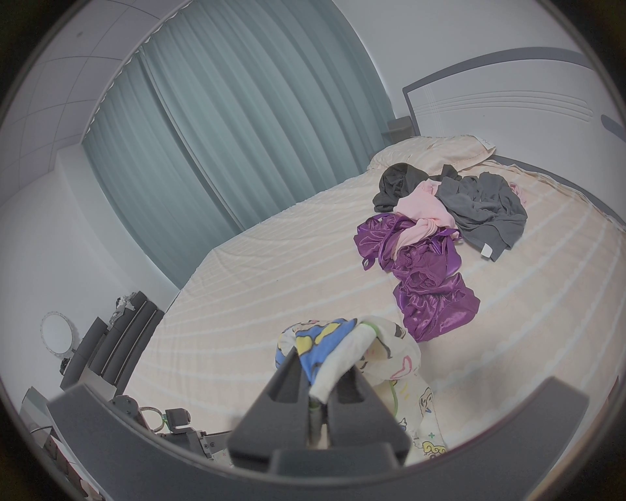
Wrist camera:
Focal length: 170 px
Input: Which is nearer to the camera, would you say: pixel (344, 123) or pixel (176, 234)? Format: JSON
Output: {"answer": "pixel (344, 123)"}
Input: Quick one: how much further out is pixel (224, 238) than pixel (408, 242) in mm? A rough figure will do. Format: JSON
Output: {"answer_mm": 1360}
Input: Please report the distance between the lens and pixel (446, 247). In mm, please. A rough figure will do. Format: JSON
Output: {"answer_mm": 286}
Input: Looking at this photo, what's the depth of pixel (292, 231) in mm? A rough figure will do. Format: JSON
Output: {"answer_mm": 817}
